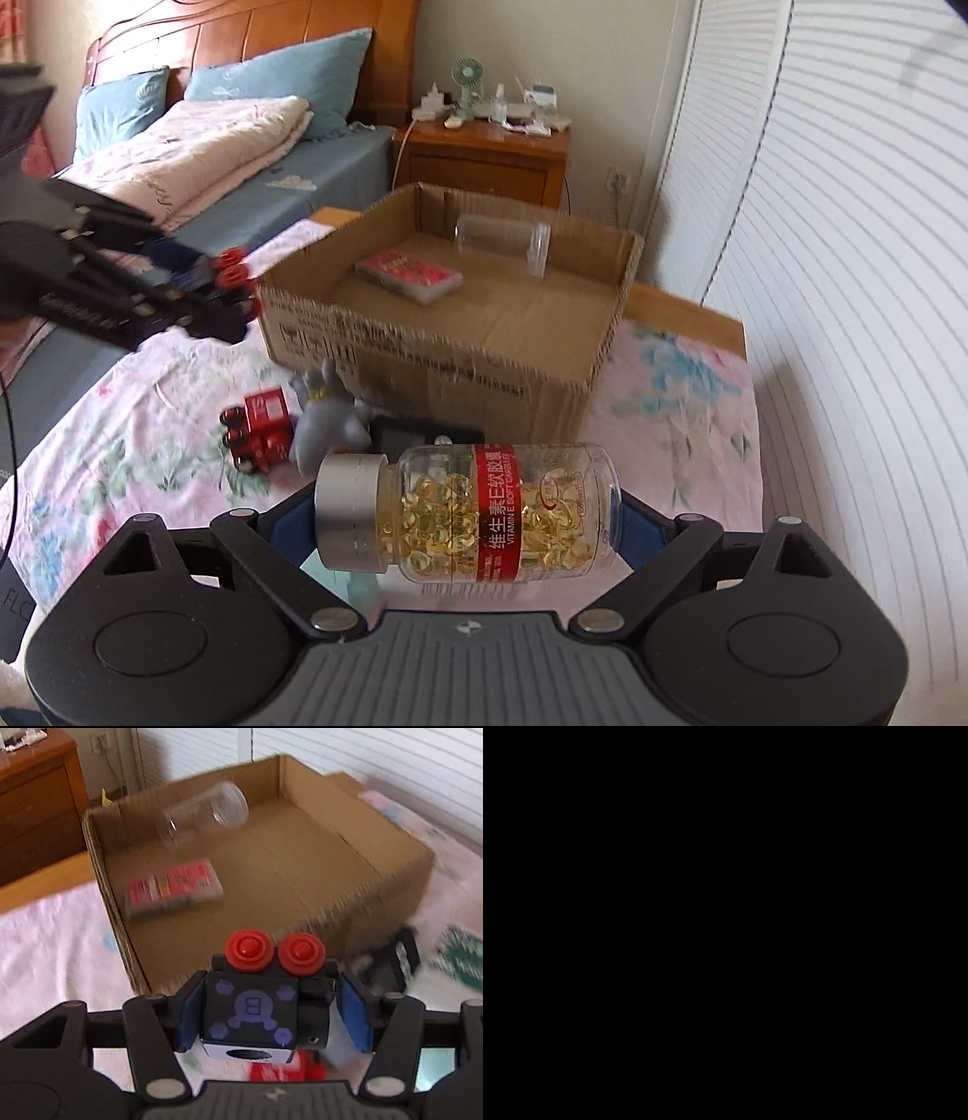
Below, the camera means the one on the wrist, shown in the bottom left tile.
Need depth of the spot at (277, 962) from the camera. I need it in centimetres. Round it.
14 centimetres.
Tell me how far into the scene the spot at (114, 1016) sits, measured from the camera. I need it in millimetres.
98 millimetres.
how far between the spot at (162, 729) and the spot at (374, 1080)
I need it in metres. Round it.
1.33 metres.
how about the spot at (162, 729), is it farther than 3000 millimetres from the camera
No.
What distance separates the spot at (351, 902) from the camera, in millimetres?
244 millimetres.
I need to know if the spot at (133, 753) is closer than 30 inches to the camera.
No.
